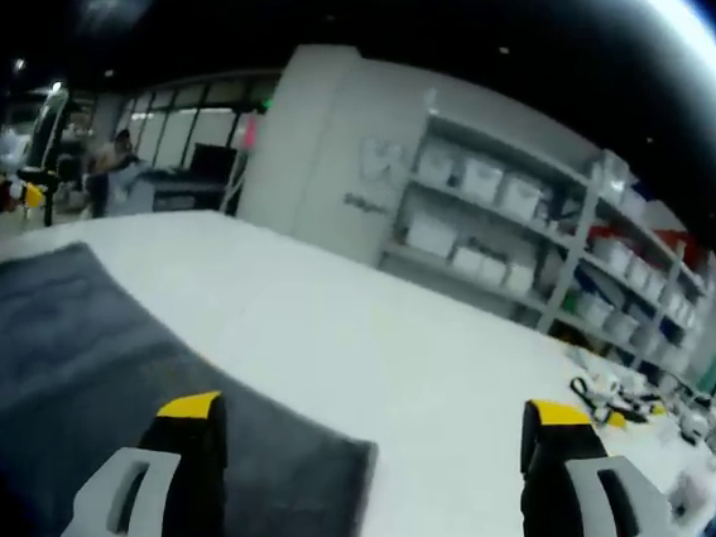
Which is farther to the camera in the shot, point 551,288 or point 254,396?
point 551,288

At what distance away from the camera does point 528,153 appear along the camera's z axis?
1.609 m

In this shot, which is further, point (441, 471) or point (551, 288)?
point (551, 288)

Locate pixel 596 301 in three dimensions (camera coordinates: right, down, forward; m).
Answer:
(2.201, 0.276, 1.734)

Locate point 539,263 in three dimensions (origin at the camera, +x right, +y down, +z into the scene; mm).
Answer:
(1822, -69, 2253)

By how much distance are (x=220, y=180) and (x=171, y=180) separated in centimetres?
69.4

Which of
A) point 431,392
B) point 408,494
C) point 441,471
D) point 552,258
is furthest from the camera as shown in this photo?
point 552,258

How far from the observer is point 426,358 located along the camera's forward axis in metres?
0.461

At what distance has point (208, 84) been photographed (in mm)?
3287

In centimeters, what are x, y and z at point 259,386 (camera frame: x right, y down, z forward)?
(-11.6, 13.6, 27.8)

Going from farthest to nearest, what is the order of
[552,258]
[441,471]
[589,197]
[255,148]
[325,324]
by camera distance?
[255,148]
[552,258]
[589,197]
[325,324]
[441,471]

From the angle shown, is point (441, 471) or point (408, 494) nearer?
point (408, 494)

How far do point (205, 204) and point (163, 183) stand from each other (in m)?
0.604

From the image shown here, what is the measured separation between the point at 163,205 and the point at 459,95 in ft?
9.856

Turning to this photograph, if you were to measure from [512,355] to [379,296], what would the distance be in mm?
385

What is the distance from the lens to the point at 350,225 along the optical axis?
2.673 metres

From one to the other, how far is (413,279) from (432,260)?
54.7cm

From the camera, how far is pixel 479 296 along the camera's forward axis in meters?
2.437

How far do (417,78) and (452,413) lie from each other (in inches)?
116.78

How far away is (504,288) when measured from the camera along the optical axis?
1.949 metres

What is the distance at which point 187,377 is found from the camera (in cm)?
24.0

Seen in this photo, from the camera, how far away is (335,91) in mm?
2375

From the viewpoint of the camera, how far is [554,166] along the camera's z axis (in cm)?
154.8
